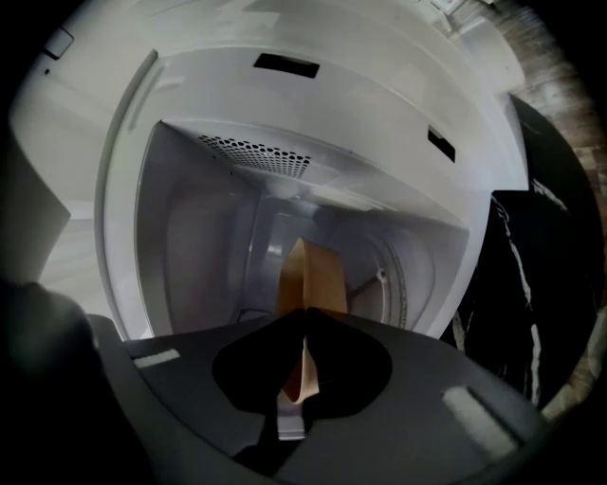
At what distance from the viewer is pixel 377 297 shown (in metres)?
0.13

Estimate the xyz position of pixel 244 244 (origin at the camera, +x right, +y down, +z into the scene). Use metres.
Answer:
(-0.115, 0.011, 0.262)

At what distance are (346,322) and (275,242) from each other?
258 mm

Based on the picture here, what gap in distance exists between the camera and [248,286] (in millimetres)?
309

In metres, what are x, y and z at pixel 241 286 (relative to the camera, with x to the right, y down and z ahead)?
(-0.135, 0.102, 0.286)

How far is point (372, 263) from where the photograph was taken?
155mm

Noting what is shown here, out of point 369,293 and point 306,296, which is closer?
point 306,296

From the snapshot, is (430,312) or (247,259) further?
(247,259)

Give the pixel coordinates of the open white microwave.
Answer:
(191, 198)

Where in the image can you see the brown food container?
[314,272]

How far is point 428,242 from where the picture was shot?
0.09 metres

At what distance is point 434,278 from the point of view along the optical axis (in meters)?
0.08

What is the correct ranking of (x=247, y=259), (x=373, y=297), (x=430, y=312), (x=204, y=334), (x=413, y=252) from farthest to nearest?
(x=247, y=259) > (x=373, y=297) > (x=413, y=252) > (x=430, y=312) > (x=204, y=334)

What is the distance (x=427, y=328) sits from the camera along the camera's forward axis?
75mm

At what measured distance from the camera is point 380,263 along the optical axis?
14.1cm

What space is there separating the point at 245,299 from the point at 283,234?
7.01 inches

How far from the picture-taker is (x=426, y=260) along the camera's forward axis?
9.1 cm

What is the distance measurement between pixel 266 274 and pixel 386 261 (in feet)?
0.85

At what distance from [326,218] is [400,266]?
21.3 cm
